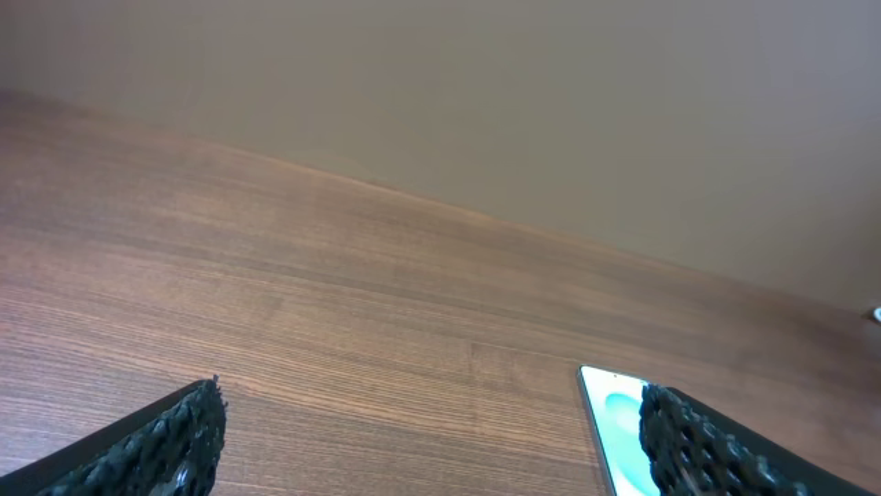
Looking at this frame, should the TCP go left to align with the phone @ (613,390)?
no
I need the approach-axis distance from the fingertips to the phone @ (613,390).
21.6 cm
